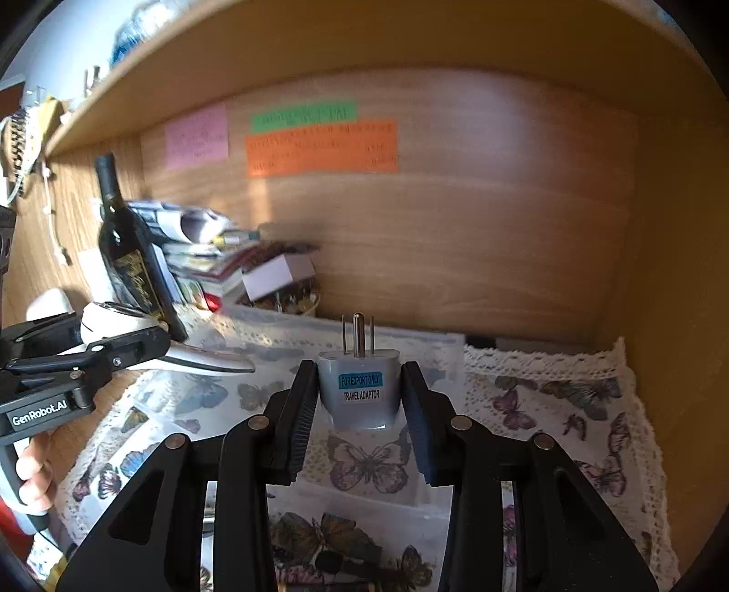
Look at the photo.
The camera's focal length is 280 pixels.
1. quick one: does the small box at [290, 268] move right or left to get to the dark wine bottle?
Left.
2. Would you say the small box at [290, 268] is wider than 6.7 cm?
No.
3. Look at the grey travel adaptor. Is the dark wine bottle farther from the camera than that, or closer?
Farther.
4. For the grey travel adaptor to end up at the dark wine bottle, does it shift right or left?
Left.
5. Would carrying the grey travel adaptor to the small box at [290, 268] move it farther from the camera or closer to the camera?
Farther.
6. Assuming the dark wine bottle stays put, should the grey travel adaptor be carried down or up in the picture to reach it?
Up.
